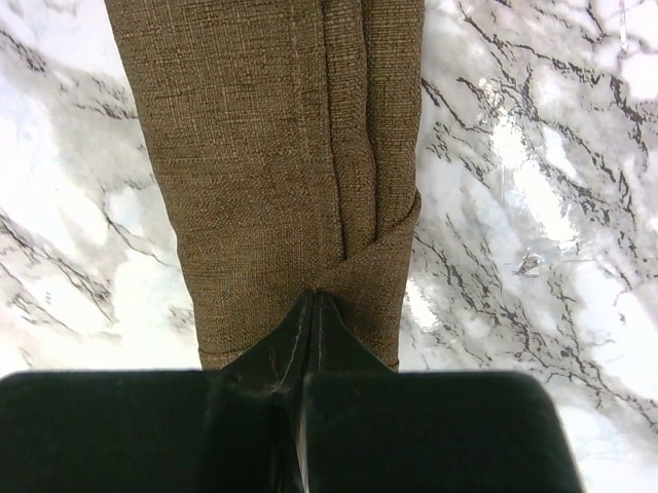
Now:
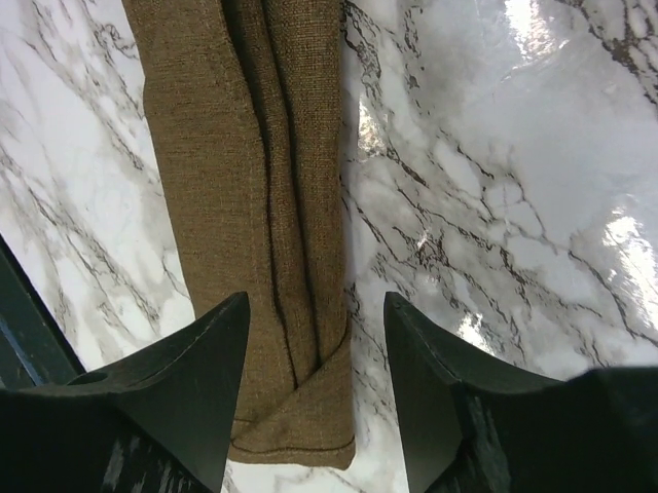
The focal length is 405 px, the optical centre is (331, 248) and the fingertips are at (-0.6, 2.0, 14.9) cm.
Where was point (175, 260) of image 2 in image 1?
[124, 203]
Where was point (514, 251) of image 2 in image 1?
[630, 78]
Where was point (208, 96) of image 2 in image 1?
out of view
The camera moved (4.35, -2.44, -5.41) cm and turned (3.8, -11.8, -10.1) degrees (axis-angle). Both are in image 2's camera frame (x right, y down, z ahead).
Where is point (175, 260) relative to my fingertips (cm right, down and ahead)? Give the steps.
Same point in image 1: (124, 203)
Lens distortion: small
With the camera's turn undone = (124, 203) rotated by (-3.8, 11.8, 10.1) degrees = (229, 207)
Shift in x = 229 - 175 = 54 px
Pixels from centre = 229 - 331 = -102 px
Depth = (focal length · move right - pixels from centre · move ahead) / shift = (405 · 4.35 - (-102) · (-5.41)) / 54 = (1761.75 - 551.82) / 54 = 1209.93 / 54 = 22.4 cm
Right of the camera = (x - centre x) · depth / focal length = (175 - 331) · 22.4 / 405 = -8.6 cm
Down from the camera = (y - centre y) · depth / focal length = (260 - 248) · 22.4 / 405 = 0.7 cm
From the fingertips = (right, down, depth) - fingertips = (-8.6, 0.7, 22.4) - (-0.6, 2.0, 14.9) = (-8.0, -1.3, 7.5) cm
Is that point where the fingertips would close? no
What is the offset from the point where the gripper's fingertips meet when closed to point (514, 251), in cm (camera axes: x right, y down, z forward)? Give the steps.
Same point in image 1: (630, 78)
Lens distortion: small
With the camera's turn undone = (630, 78) rotated by (-3.8, 11.8, 10.1) degrees = (804, 149)
Shift in x = 804 - 514 = 290 px
Pixels from centre = 804 - 331 = 473 px
Depth = (focal length · move right - pixels from centre · move ahead) / shift = (405 · 4.35 - 473 · (-5.41)) / 290 = (1761.75 - (-2558.93)) / 290 = 4320.68 / 290 = 14.9 cm
Right of the camera = (x - centre x) · depth / focal length = (514 - 331) · 14.9 / 405 = 6.7 cm
Down from the camera = (y - centre y) · depth / focal length = (251 - 248) · 14.9 / 405 = 0.1 cm
From the fingertips = (right, down, depth) - fingertips = (6.7, 0.1, 14.9) - (-0.6, 2.0, 14.9) = (7.3, -1.9, 0.0) cm
Is that point where the fingertips would close? no
